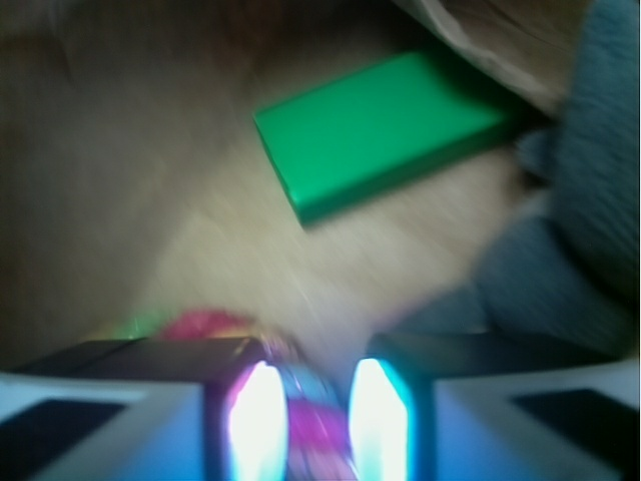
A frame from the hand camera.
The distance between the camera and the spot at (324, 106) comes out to 7.9 centimeters.
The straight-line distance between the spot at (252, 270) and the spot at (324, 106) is 4.4 centimeters.
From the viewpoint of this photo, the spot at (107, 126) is 7.5 centimeters away.
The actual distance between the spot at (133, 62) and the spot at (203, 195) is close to 3.6 centimeters.
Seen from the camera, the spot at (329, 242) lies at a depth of 8.4 centimeters.
